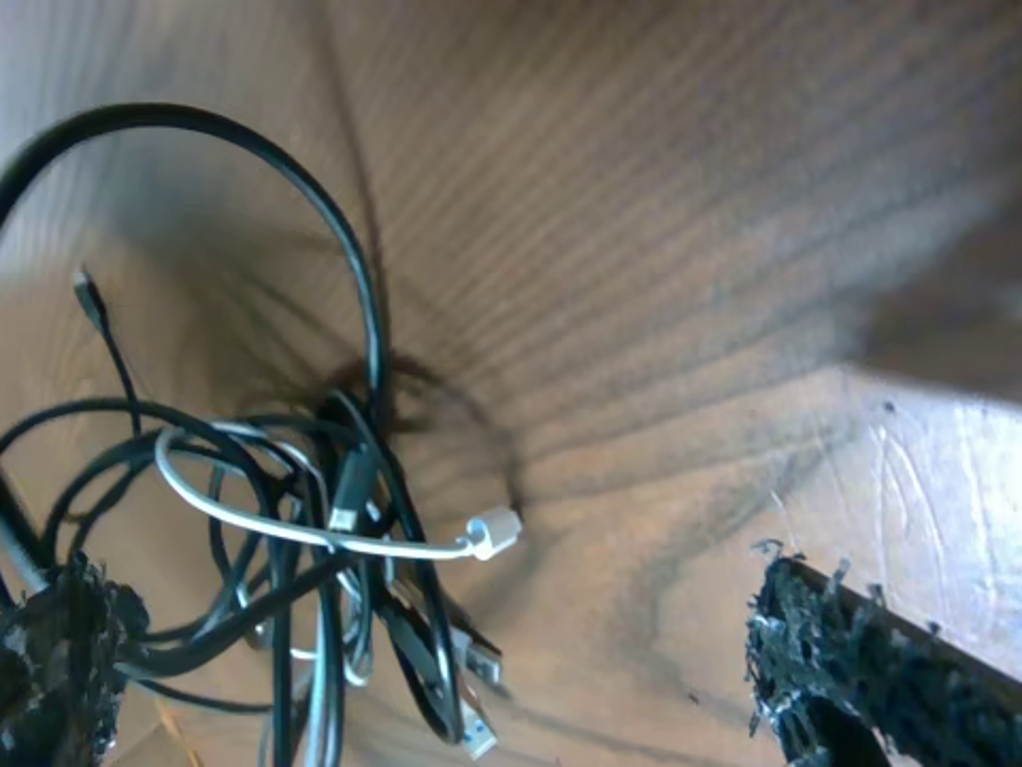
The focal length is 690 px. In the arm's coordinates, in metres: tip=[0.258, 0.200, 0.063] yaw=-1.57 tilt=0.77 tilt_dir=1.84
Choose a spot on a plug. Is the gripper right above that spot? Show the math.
Plug: at (495, 529)
Where the gripper would land: (671, 400)
Offset right in the image: about -0.034 m
Offset up in the image: about -0.056 m
Image right, in the arm's axes = (cos(yaw), sin(yaw)) = (cos(-1.57), sin(-1.57)) = (0.001, -1.000)
Image up, in the arm's axes = (-sin(yaw), cos(yaw)) = (1.000, 0.001)
Move = offset right * image right + offset up * image up = -0.034 * (0.001, -1.000) + (-0.056) * (1.000, 0.001) = (-0.056, 0.034) m
Target = tip + move = (0.258, 0.200) + (-0.056, 0.034) = (0.202, 0.234) m
Length of the move = sqrt((-0.056)^2 + 0.034^2) = 0.066 m
Lined up (within 0.02 m)? 0.066 >= 0.02, so no
